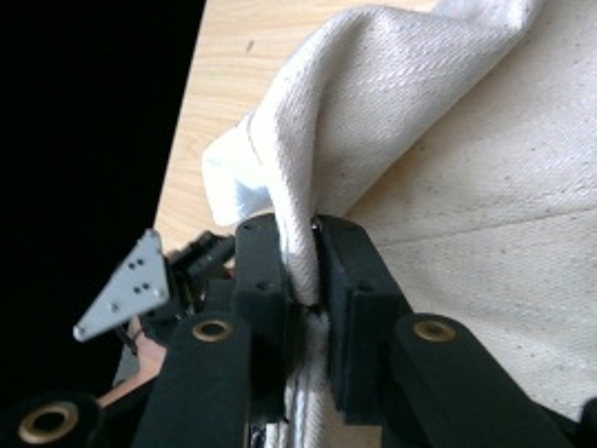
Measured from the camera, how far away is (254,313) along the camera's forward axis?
0.259ft

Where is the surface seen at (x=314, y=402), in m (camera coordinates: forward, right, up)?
(0.089, 0.003, -0.033)

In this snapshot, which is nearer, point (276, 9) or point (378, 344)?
point (378, 344)

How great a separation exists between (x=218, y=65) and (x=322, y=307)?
1.837 feet

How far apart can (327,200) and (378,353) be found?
6.9cm

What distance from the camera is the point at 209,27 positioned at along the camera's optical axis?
0.618 m

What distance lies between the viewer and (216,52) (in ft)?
1.980

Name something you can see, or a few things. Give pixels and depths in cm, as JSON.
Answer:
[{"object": "fabric", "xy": [496, 158], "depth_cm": 16.9}]

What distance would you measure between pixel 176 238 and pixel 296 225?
550mm

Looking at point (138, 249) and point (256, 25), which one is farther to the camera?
point (256, 25)

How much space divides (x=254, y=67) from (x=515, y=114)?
0.436m

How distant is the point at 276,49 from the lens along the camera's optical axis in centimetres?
53.8

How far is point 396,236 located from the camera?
176 millimetres

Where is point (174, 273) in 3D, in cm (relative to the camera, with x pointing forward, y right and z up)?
(38.3, -10.1, -4.0)

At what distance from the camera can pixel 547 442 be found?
0.053m

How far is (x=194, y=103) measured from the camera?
24.47 inches

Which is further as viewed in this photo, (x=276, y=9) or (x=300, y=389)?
(x=276, y=9)

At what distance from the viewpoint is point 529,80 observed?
164 mm
